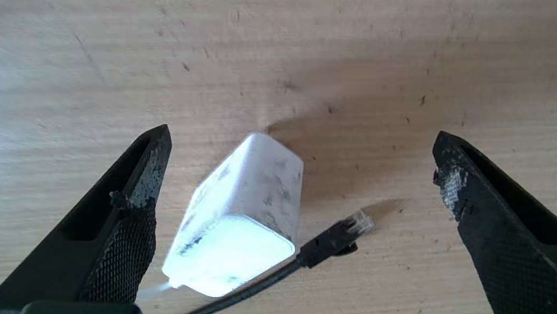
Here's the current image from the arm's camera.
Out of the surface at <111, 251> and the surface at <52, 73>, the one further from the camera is the surface at <52, 73>.
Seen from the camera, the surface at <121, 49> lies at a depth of 15.3 centimeters.
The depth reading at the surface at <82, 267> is 6.4 centimeters.
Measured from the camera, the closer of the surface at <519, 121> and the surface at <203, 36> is the surface at <203, 36>.
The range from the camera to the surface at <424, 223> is 20.3 centimeters.
